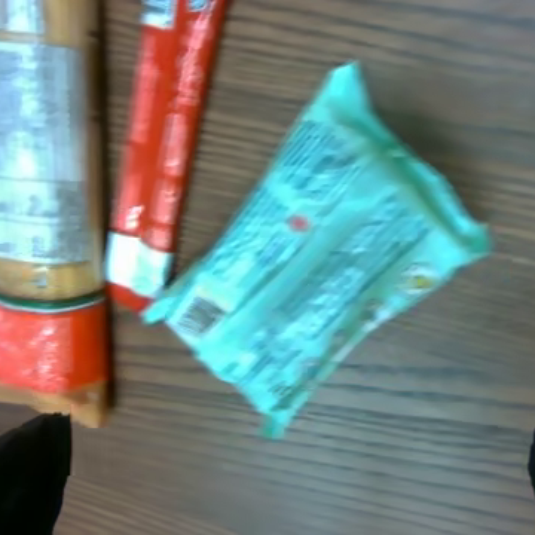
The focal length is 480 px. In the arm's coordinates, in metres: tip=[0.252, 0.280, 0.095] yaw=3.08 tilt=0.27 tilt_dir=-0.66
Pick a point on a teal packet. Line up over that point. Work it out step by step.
Teal packet: pixel (315, 237)
Where the gripper would land: (353, 304)
Offset right in the picture ≈ -0.013 m
Offset up in the picture ≈ 0.023 m
Picture right, in the arm's axes = (cos(yaw), sin(yaw)) = (cos(3.08), sin(3.08)) = (-0.998, 0.062)
Picture up, in the arm's axes = (-sin(yaw), cos(yaw)) = (-0.062, -0.998)
Move = offset right × picture right + offset up × picture up = -0.013 × (-0.998, 0.062) + 0.023 × (-0.062, -0.998) = (0.012, -0.024) m
Target = tip + move = (0.252, 0.280) + (0.012, -0.024) = (0.264, 0.256) m
Length of the move = √(0.012² + (-0.024)²) = 0.027 m
Already lined up (within 0.02 m)? 0.027 ≥ 0.02, so no
